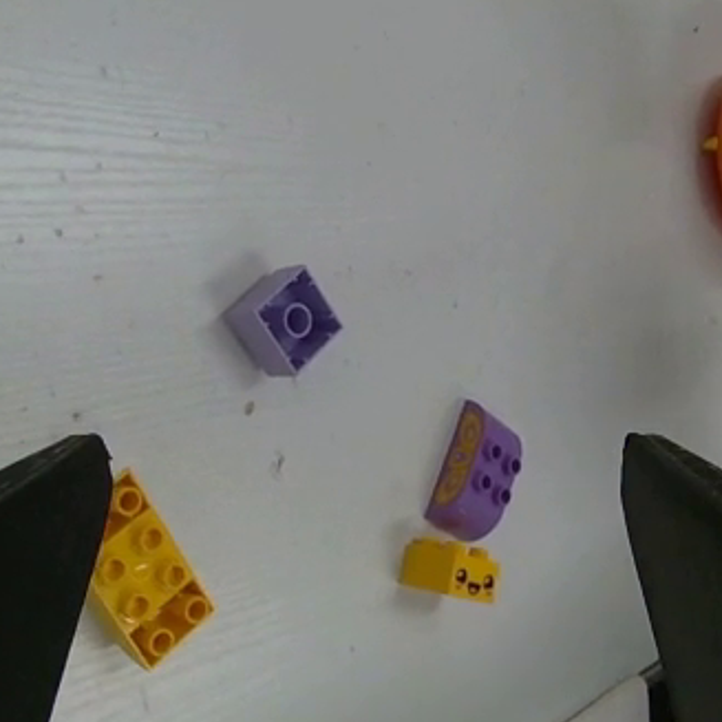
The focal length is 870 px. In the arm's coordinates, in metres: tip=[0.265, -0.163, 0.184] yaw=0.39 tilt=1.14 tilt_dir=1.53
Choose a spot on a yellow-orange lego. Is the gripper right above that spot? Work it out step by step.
Yellow-orange lego: pixel (453, 568)
Spot straight below the gripper: (8, 444)
Error right in the picture ≈ 0.182 m
Error up in the picture ≈ -0.057 m
Picture right, in the arm's axes = (cos(yaw), sin(yaw)) = (cos(0.39), sin(0.39)) = (0.925, 0.380)
Picture up, in the arm's axes = (-sin(yaw), cos(yaw)) = (-0.380, 0.925)
Move = error right · picture right + error up · picture up = 0.182 · (0.925, 0.380) + (-0.057) · (-0.380, 0.925) = (0.190, 0.016) m
New position = tip + move = (0.265, -0.163) + (0.190, 0.016) = (0.455, -0.147) m
Length of the move = √(0.190² + 0.016²) = 0.191 m
Lined up (within 0.02 m)? 0.191 ≥ 0.02, so no
